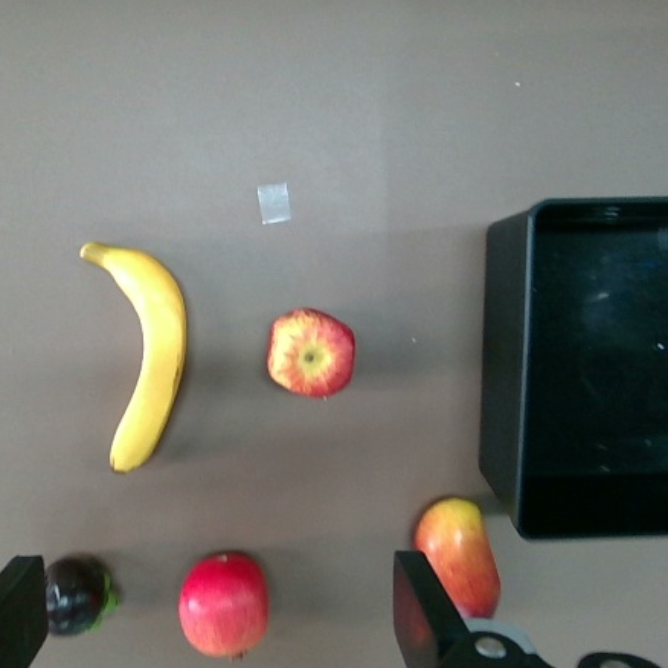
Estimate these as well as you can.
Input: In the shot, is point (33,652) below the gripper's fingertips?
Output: Yes
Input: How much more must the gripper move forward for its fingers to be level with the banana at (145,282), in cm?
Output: 30.6 cm
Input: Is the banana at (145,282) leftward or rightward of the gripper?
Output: Left
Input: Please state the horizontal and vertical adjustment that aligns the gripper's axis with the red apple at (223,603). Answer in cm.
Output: Left by 2.0 cm / down by 17.0 cm
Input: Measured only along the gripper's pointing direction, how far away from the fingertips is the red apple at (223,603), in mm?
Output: 290 mm
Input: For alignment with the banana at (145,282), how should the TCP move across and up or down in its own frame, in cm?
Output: Left by 8.0 cm / up by 8.3 cm
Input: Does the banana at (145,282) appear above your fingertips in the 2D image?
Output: Yes
